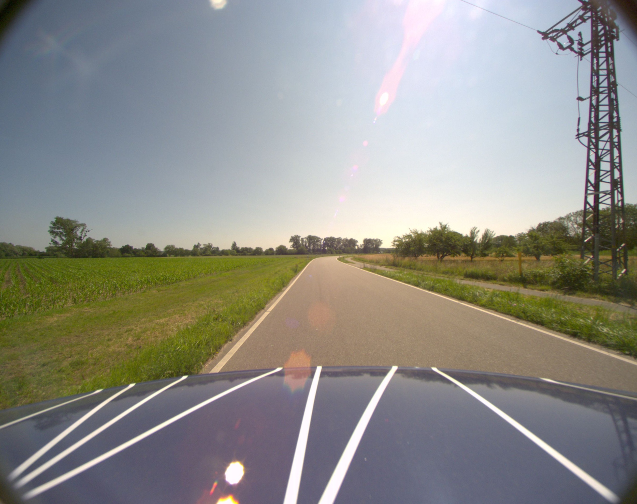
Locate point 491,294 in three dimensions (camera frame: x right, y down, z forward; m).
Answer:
(7.44, 1.72, 9.71)

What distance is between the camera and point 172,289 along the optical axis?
14.6 m

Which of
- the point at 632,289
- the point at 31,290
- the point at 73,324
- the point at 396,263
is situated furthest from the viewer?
the point at 396,263

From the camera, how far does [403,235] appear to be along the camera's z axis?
35.6m

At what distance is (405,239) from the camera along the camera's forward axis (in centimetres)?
3530

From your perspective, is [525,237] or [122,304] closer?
[122,304]

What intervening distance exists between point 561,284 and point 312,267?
1914cm

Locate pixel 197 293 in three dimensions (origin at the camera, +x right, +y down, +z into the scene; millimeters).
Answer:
(-7262, 2342, 13288)

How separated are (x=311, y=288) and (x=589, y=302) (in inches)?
440

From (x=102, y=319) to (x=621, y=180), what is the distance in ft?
71.3

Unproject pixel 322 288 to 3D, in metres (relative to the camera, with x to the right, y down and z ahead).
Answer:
(0.13, 1.60, 10.62)

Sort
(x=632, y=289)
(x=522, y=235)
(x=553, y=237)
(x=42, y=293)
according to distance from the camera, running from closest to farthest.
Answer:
(x=632, y=289)
(x=42, y=293)
(x=553, y=237)
(x=522, y=235)

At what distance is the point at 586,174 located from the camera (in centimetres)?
1011

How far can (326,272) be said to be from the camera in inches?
727

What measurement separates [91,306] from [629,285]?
2178cm

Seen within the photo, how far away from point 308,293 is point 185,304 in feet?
20.6

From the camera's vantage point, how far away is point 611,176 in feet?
31.0

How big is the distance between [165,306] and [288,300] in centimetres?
637

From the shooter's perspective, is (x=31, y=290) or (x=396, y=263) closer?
(x=31, y=290)

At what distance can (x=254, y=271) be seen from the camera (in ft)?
93.7

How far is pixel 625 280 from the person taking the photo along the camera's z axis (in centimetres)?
908

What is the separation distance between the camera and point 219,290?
1490 centimetres

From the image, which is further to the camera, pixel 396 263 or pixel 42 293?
pixel 396 263
